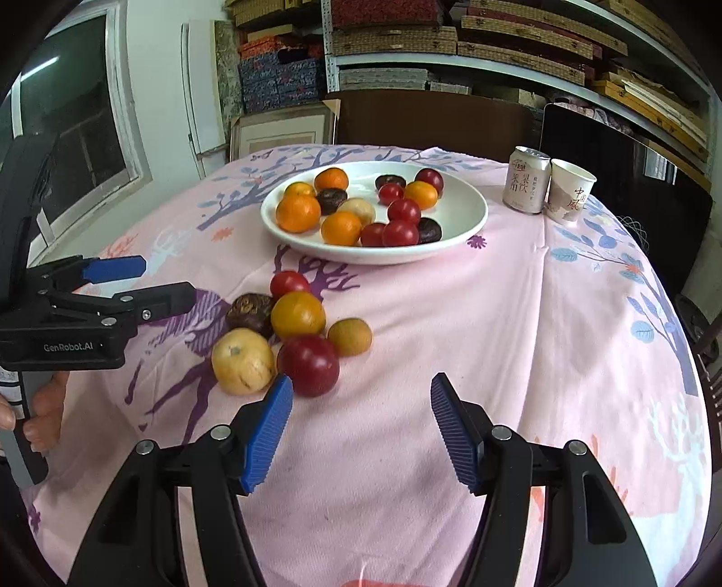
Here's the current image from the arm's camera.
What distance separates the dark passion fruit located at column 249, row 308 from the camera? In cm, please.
Approximately 19.2 cm.

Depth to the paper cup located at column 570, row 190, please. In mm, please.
I'd estimate 269 mm.

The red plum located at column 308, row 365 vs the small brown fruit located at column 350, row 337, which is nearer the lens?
The red plum sits closer.

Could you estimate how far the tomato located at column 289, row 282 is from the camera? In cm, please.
Estimated at 20.6 cm.

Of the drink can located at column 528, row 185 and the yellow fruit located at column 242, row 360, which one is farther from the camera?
Looks like the drink can.

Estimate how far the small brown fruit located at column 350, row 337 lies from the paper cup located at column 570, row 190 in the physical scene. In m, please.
The distance is about 0.347 m.

